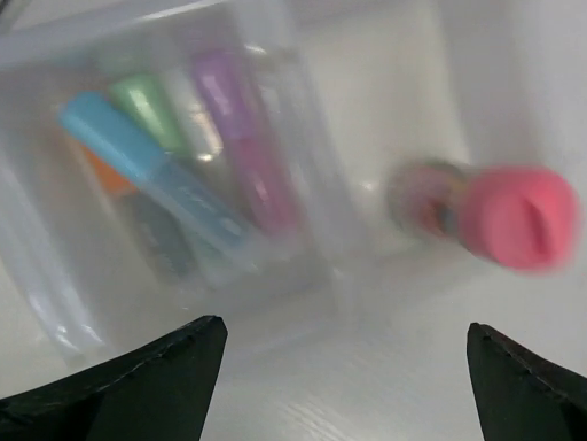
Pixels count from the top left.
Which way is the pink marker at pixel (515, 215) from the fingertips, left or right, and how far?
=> 6.5 centimeters right or so.
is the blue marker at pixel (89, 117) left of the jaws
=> yes
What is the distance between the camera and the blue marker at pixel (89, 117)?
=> Roughly 21.4 centimeters from the viewpoint.
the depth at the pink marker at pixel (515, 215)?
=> About 17.4 centimeters.
